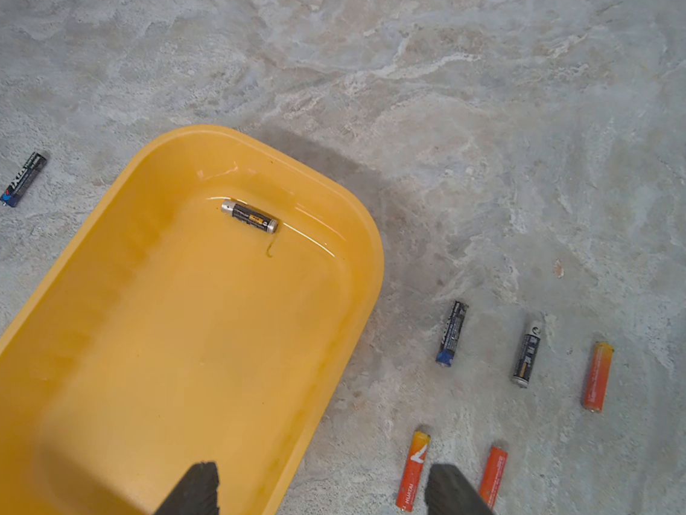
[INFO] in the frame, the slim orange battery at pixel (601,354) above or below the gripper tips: above
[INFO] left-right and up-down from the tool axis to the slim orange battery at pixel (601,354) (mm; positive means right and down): 188, 95
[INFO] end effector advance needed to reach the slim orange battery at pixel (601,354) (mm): 154
